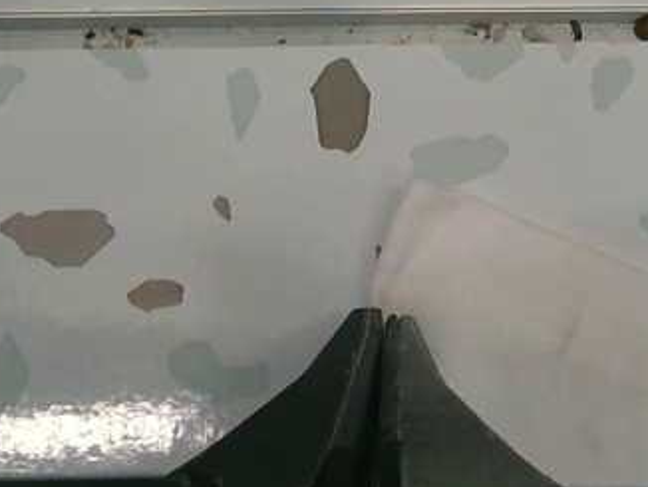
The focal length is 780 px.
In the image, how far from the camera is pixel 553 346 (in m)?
0.15

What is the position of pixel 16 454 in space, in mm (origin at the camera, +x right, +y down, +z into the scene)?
(-56, 39, 153)

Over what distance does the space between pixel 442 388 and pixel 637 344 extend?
7.0cm

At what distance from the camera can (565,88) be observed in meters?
0.16

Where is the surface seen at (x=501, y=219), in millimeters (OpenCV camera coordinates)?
(37, -5, 159)

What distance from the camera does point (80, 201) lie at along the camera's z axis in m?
0.16

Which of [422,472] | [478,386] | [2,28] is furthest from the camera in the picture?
[2,28]

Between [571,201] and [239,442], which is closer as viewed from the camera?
[239,442]

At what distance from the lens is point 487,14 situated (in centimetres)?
18.4

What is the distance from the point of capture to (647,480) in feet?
0.49

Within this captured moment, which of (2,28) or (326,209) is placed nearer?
(326,209)

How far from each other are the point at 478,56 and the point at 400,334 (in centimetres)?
7.0

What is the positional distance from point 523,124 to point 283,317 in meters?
0.07

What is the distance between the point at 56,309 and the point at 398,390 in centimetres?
8.2

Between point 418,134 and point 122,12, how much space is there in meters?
0.08

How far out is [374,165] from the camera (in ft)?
0.53

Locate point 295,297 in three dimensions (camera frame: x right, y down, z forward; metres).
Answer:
(-0.005, 0.010, 0.157)

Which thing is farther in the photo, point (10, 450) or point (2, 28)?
point (2, 28)

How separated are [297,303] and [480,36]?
0.08 m

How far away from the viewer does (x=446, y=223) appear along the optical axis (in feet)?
0.52

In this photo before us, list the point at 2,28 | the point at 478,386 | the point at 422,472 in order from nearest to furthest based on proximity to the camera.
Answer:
the point at 422,472
the point at 478,386
the point at 2,28

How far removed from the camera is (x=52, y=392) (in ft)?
0.51

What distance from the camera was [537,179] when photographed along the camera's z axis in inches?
6.30
